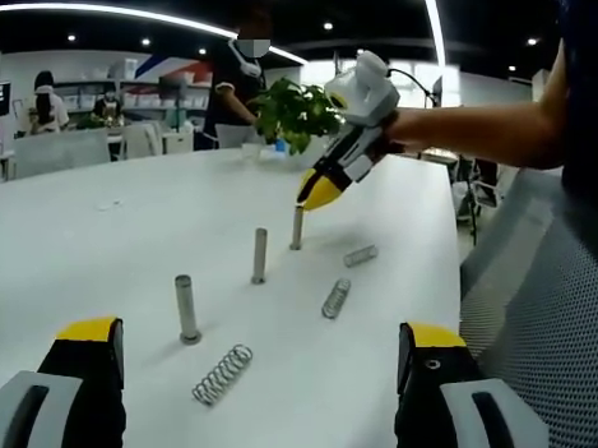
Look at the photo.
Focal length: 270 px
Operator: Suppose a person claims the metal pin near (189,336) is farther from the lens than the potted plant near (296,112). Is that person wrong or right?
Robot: Wrong
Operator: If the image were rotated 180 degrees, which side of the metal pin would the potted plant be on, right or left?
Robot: Left
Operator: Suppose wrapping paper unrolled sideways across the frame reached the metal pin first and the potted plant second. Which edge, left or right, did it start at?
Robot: Left
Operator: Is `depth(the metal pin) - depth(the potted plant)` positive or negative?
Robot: Negative
